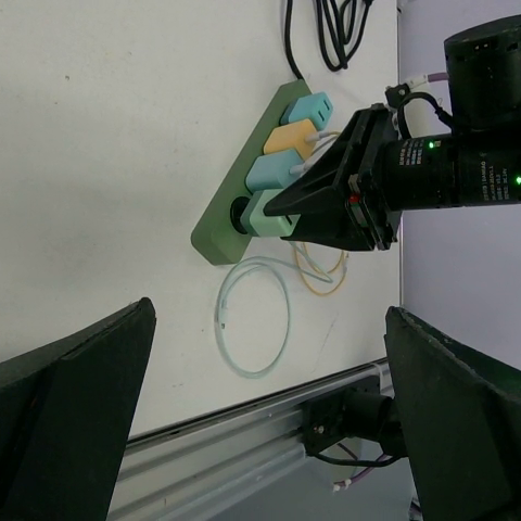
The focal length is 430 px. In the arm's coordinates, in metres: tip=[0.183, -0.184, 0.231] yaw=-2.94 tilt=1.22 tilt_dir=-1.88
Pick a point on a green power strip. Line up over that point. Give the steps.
Green power strip: at (216, 239)
Spot straight below the gripper: (11, 302)
Error right in the image ≈ 0.156 m
Error up in the image ≈ 0.058 m
Image right, in the arm's axes = (cos(yaw), sin(yaw)) = (cos(-2.94), sin(-2.94)) = (-0.980, -0.200)
Image up, in the arm's axes = (-sin(yaw), cos(yaw)) = (0.200, -0.980)
Move = error right × image right + error up × image up = 0.156 × (-0.980, -0.200) + 0.058 × (0.200, -0.980) = (-0.141, -0.088) m
Target = tip + move = (0.183, -0.184) + (-0.141, -0.088) = (0.042, -0.272) m
Distance to move = √((-0.141)² + (-0.088)²) = 0.166 m
Lined up already (within 0.02 m)? 0.166 ≥ 0.02, so no
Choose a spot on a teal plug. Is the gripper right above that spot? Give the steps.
Teal plug: at (313, 107)
Spot straight below the gripper: (11, 302)
Error right in the image ≈ 0.245 m
Error up in the image ≈ 0.204 m
Image right, in the arm's axes = (cos(yaw), sin(yaw)) = (cos(-2.94), sin(-2.94)) = (-0.980, -0.200)
Image up, in the arm's axes = (-sin(yaw), cos(yaw)) = (0.200, -0.980)
Move = error right × image right + error up × image up = 0.245 × (-0.980, -0.200) + 0.204 × (0.200, -0.980) = (-0.199, -0.249) m
Target = tip + move = (0.183, -0.184) + (-0.199, -0.249) = (-0.016, -0.433) m
Distance to move = √((-0.199)² + (-0.249)²) = 0.319 m
Lined up (within 0.02 m)? 0.319 ≥ 0.02, so no
